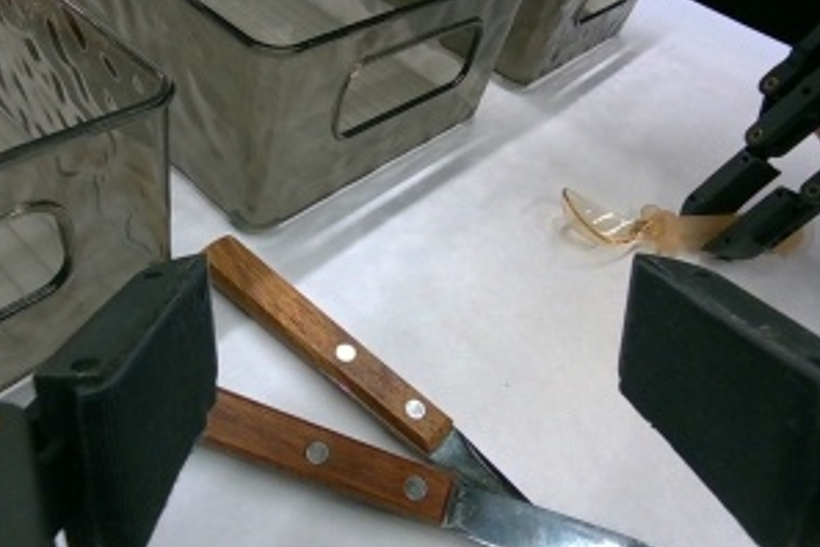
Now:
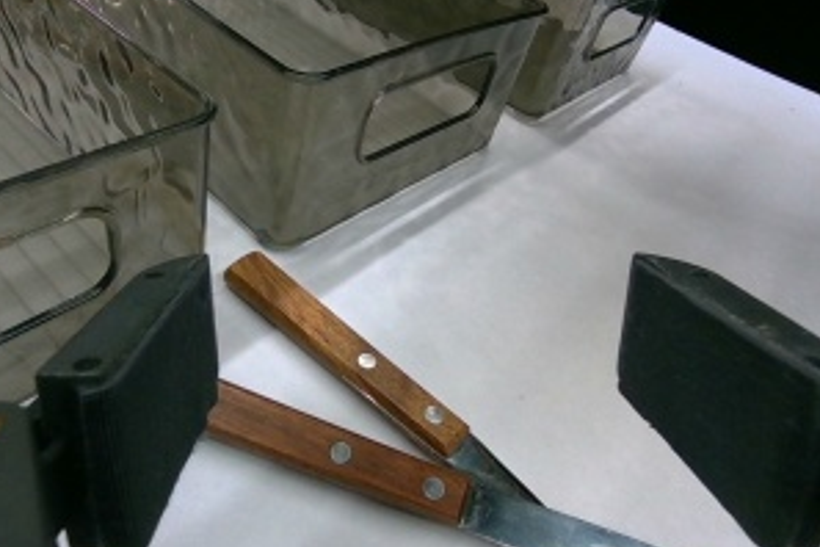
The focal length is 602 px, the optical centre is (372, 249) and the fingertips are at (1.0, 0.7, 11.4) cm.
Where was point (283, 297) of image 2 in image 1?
[257, 286]
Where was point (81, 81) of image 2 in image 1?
[32, 55]
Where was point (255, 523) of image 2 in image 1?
[227, 524]
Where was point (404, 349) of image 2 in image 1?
[384, 337]
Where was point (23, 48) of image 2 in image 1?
out of view
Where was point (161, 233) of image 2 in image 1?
[125, 221]
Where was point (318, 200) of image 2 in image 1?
[294, 178]
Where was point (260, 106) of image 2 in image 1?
[228, 80]
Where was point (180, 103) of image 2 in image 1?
[137, 82]
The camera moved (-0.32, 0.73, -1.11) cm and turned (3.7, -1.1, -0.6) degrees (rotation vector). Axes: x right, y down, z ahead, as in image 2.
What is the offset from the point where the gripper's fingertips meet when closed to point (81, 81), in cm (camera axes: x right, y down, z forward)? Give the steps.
Match in image 1: (32, 55)
Lens distortion: small
Corrected for the turn = (32, 55) rotated by (-3.7, 1.1, 0.6) degrees = (55, 96)
Disparity in x = 55 - 81 = -26 px
Pixels from centre = 55 - 372 = -317 px
Depth = (focal length * move right - pixels from centre * move ahead) / disparity = (602 * (-0.32) - (-317) * (-1.11)) / (-26) = (-192.64 - 351.87) / (-26) = -544.51 / (-26) = 20.9 cm
Right of the camera = (x - centre x) * depth / focal length = (81 - 372) * 20.9 / 602 = -10.1 cm
Down from the camera = (y - centre y) * depth / focal length = (81 - 249) * 20.9 / 602 = -5.8 cm
Offset = (right, down, depth) - fingertips = (-10.1, -5.8, 20.9) - (1.0, 0.7, 11.4) = (-11.1, -6.5, 9.5) cm
Between the fingers? no
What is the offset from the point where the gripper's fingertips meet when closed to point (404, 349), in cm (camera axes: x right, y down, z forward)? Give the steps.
Match in image 1: (384, 337)
Lens distortion: small
Corrected for the turn = (384, 337) rotated by (-3.7, 1.1, 0.6) degrees = (395, 377)
Disparity in y = 377 - 349 = 28 px
Pixels from centre = 377 - 249 = 128 px
Depth = (focal length * move down - pixels from centre * move ahead) / disparity = (602 * 0.73 - 128 * (-1.11)) / 28 = (439.46 - (-142.08)) / 28 = 581.54 / 28 = 20.8 cm
Right of the camera = (x - centre x) * depth / focal length = (404 - 372) * 20.8 / 602 = 1.1 cm
Down from the camera = (y - centre y) * depth / focal length = (349 - 249) * 20.8 / 602 = 3.5 cm
Offset = (right, down, depth) - fingertips = (1.1, 3.5, 20.8) - (1.0, 0.7, 11.4) = (0.1, 2.8, 9.4) cm
Between the fingers? no
